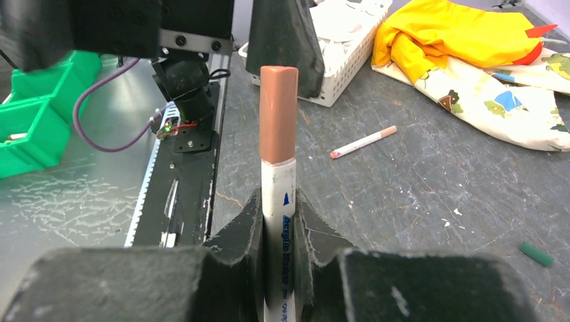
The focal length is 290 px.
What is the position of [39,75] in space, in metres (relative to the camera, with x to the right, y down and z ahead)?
(-0.544, -0.193, 0.641)

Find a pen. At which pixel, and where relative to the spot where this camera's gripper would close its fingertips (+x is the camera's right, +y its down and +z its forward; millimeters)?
(278, 195), offset (0, -5, -49)

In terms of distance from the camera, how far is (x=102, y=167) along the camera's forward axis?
21.28 inches

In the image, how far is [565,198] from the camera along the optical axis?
0.384m

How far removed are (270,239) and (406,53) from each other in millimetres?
542

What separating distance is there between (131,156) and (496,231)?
23.56 inches

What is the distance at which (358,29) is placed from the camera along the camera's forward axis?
1.823ft

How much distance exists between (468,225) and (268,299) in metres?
0.368

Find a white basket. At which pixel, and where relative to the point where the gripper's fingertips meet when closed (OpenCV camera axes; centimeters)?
[335, 46], offset (9.8, -23.0, 38.5)

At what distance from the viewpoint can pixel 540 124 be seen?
427 mm

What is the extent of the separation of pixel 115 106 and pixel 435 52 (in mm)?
677

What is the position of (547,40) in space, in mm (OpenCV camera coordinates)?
(496, -229, 543)

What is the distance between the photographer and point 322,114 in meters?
0.547

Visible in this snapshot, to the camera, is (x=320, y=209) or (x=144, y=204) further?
(x=144, y=204)

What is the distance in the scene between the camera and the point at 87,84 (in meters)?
0.694

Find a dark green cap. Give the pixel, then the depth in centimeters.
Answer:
(537, 254), 34.2 centimeters

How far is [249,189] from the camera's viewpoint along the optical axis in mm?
467

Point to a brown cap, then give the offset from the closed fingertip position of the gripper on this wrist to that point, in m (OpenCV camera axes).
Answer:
[278,114], offset (0.000, -0.031, -0.059)

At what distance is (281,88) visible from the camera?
0.087m

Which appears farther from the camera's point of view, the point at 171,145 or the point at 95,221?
the point at 171,145
